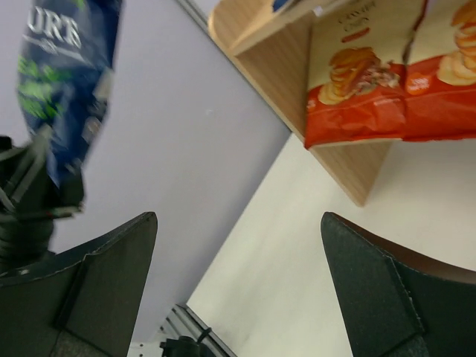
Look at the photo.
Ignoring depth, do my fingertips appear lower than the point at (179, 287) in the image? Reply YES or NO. NO.
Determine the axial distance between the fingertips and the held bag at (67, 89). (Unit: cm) I'd say 11.8 cm.
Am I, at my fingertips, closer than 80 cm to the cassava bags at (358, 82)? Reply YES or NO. YES
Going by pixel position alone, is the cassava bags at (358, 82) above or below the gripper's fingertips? The cassava bags at (358, 82) appears above the gripper's fingertips in the photo.
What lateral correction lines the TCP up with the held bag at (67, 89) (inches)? 5.2 in to the left, roughly.
